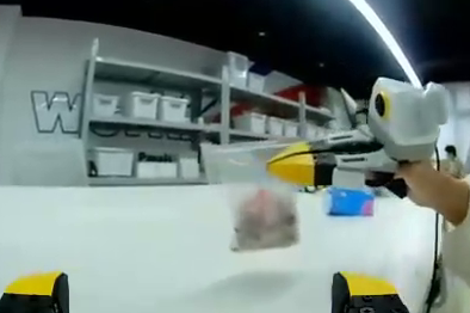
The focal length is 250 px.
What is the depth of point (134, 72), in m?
2.65
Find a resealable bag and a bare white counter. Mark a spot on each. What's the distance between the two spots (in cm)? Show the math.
Resealable bag: pixel (257, 200), depth ≈ 26.1 cm
Bare white counter: pixel (171, 274), depth ≈ 26.8 cm
Gap in the image plane ≈ 12.7 cm
Depth gap = 26.8 − 26.1 = 0.7 cm
Distance = √(gap in the image plane² + depth gap²) = √(12.7² + 0.7²) = 12.7 cm
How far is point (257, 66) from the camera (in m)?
4.40
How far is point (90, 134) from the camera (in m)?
2.85
